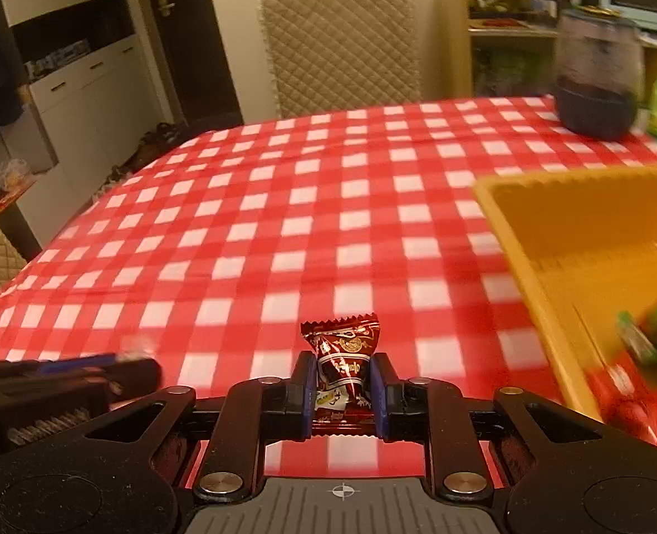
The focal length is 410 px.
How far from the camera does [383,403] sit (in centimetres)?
9.8

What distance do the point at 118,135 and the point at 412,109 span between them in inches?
97.26

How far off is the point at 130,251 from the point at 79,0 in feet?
8.386

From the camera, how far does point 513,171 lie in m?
0.399

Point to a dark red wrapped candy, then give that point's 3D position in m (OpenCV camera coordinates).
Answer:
[344,362], at (0.005, 0.032, 0.135)

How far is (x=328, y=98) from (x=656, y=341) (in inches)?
42.80

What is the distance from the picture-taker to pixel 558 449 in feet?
0.199

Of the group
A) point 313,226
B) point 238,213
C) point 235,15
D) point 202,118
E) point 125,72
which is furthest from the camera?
point 202,118

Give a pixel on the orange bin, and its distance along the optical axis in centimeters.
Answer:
(555, 234), 28.2 centimeters

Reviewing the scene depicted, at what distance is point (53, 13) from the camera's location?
170.2cm

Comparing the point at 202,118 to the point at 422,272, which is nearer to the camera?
the point at 422,272

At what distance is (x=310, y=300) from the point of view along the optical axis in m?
0.309

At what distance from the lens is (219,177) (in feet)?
1.624

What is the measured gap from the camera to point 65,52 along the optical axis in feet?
6.469

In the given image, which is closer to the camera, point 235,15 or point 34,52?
point 235,15

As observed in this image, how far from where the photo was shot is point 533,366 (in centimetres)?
23.0

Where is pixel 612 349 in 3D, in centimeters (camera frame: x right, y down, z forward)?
(18.4, 5.4, 22.2)

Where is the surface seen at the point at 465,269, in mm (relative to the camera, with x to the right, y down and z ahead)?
(103, 2, 303)

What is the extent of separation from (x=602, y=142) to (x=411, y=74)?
75.3 centimetres
